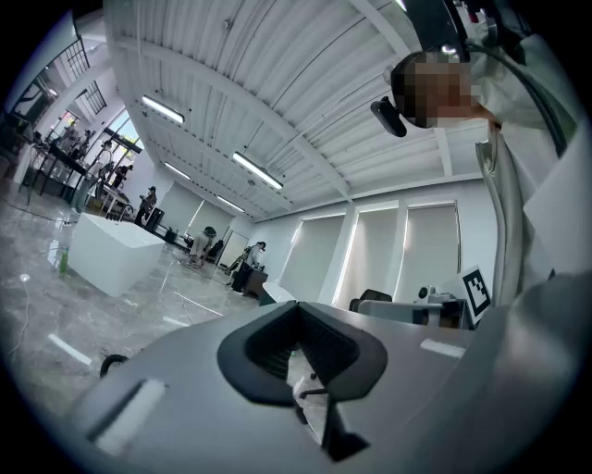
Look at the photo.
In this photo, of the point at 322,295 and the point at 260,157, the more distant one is the point at 260,157.
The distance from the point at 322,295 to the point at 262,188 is 2.93 meters.
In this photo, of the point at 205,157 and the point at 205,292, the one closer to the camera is the point at 205,292.
